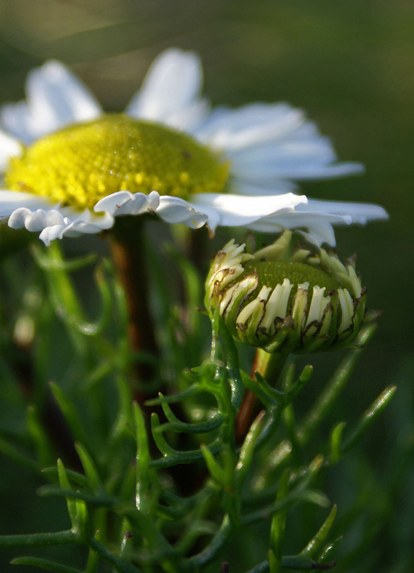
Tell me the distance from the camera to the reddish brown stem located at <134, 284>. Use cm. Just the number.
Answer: 5.6
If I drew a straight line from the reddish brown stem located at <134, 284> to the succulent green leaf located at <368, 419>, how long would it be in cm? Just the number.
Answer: 1.8
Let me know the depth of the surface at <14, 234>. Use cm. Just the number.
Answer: 5.1
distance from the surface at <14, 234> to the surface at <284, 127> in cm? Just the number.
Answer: 2.7
